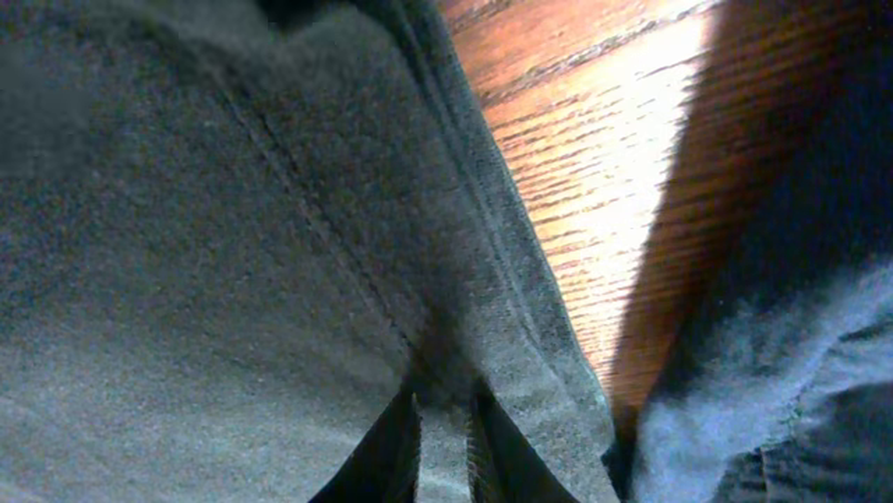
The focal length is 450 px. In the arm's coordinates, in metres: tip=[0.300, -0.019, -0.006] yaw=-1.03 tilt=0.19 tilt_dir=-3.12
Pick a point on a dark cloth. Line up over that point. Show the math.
Dark cloth: at (209, 239)
Where the gripper would land: (442, 409)
Offset right in the picture ≈ -0.039 m
Offset up in the picture ≈ 0.041 m
Picture right, in the arm's axes = (cos(yaw), sin(yaw)) = (cos(-1.03), sin(-1.03)) = (0.515, -0.857)
Picture up, in the arm's axes = (-sin(yaw), cos(yaw)) = (0.857, 0.515)
Move = offset right * picture right + offset up * picture up = -0.039 * (0.515, -0.857) + 0.041 * (0.857, 0.515) = (0.015, 0.055) m
Goal = tip + move = (0.300, -0.019) + (0.015, 0.055) = (0.315, 0.036) m
Length of the move = sqrt(0.015^2 + 0.055^2) = 0.057 m
Lined up before moving (within 0.02 m)? 0.057 >= 0.02, so no
